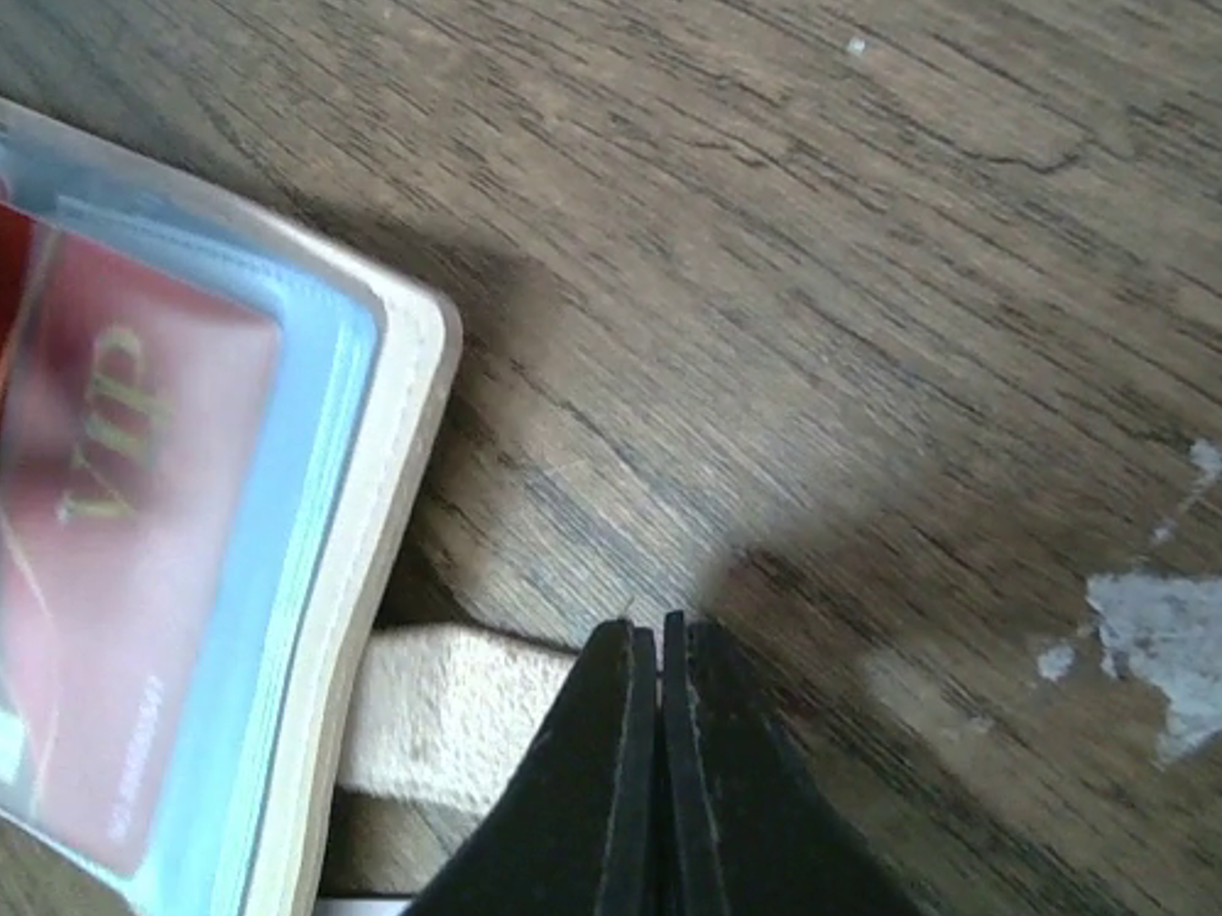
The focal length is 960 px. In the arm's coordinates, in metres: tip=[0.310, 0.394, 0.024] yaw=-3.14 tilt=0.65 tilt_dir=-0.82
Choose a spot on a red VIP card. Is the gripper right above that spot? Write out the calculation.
Red VIP card: at (89, 432)
Where the gripper would land: (684, 660)
Offset right in the picture ≈ -0.078 m
Offset up in the picture ≈ 0.022 m
Picture right, in the arm's axes = (cos(yaw), sin(yaw)) = (cos(-3.14), sin(-3.14)) = (-1.000, -0.002)
Picture up, in the arm's axes = (-sin(yaw), cos(yaw)) = (0.002, -1.000)
Move = offset right * picture right + offset up * picture up = -0.078 * (-1.000, -0.002) + 0.022 * (0.002, -1.000) = (0.078, -0.022) m
Goal = tip + move = (0.310, 0.394) + (0.078, -0.022) = (0.388, 0.372) m
Length of the move = sqrt(0.078^2 + (-0.022)^2) = 0.081 m
Lined up (within 0.02 m)? 0.081 >= 0.02, so no
